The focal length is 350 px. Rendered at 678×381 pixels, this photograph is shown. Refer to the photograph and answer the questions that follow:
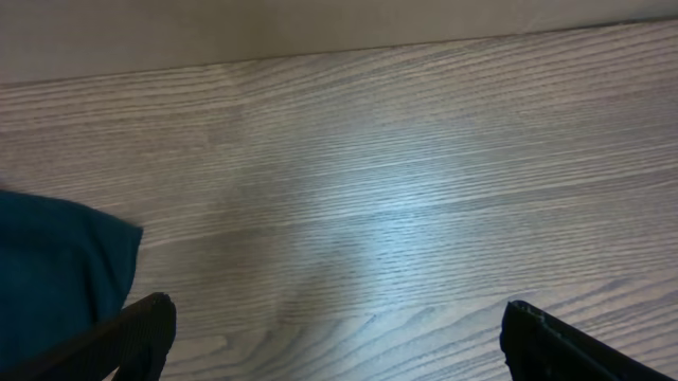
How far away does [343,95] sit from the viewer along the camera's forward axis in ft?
1.102

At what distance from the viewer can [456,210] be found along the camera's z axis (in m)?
0.324

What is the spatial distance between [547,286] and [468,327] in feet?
0.276

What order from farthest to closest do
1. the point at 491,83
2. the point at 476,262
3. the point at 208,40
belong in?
the point at 491,83 → the point at 476,262 → the point at 208,40

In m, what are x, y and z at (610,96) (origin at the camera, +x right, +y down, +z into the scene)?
(0.276, -0.096, 0.347)

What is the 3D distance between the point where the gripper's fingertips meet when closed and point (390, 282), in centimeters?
22.6

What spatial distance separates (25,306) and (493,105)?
449mm

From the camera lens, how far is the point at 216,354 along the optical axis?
29.6 cm

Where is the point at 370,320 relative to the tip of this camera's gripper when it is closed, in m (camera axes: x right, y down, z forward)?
(0.028, 0.081, 0.211)

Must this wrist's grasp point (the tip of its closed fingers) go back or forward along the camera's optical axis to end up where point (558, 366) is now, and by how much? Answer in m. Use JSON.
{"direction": "back", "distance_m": 0.023}

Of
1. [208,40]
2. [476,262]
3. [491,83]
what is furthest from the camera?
[491,83]

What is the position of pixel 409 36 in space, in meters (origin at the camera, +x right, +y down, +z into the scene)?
(0.067, -0.149, 0.329)

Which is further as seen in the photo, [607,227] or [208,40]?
[607,227]

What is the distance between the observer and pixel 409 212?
321 millimetres

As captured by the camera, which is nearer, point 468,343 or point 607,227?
point 468,343

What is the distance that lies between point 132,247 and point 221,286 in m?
0.086

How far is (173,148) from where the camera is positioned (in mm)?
321

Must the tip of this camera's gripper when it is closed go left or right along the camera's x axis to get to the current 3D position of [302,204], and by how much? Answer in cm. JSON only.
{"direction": "left", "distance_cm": 3.4}

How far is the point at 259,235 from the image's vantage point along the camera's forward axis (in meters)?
0.313

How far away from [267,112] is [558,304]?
0.326m

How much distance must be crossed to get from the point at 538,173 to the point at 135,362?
354mm

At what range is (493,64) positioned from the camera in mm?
348

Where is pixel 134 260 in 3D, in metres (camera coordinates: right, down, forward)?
(-0.182, 0.062, 0.302)

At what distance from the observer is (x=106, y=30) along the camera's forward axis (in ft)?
0.840

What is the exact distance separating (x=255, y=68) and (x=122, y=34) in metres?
0.113

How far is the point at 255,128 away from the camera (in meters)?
0.328
